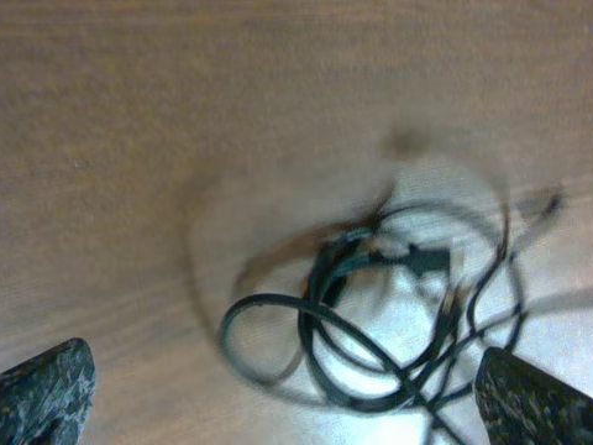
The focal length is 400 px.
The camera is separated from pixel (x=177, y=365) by 24.2cm.
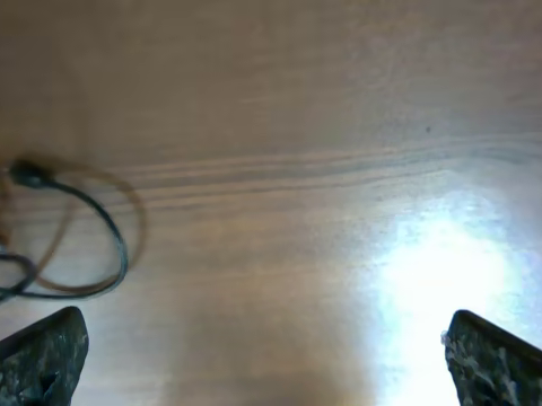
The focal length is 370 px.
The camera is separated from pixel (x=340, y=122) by 25.4cm.
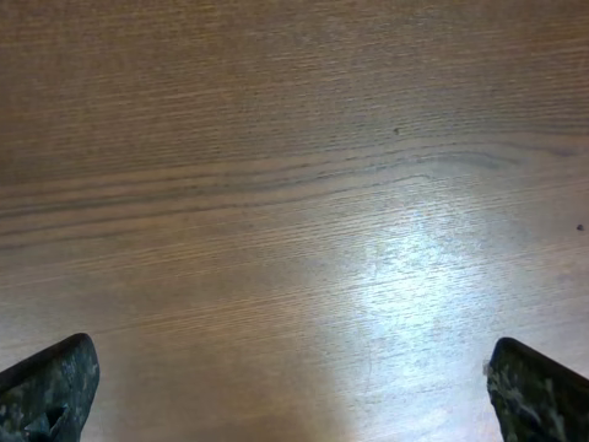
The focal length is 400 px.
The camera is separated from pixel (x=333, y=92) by 22.2cm.
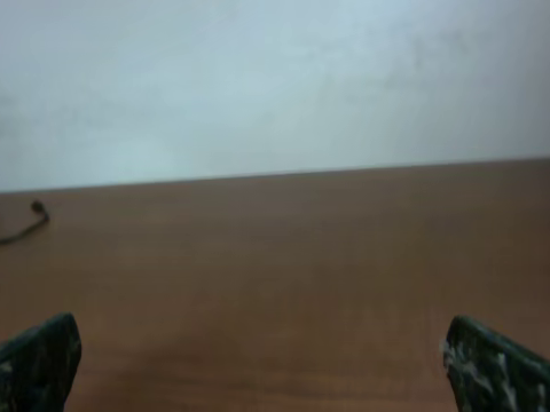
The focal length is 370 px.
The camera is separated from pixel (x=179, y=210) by 56.8cm.
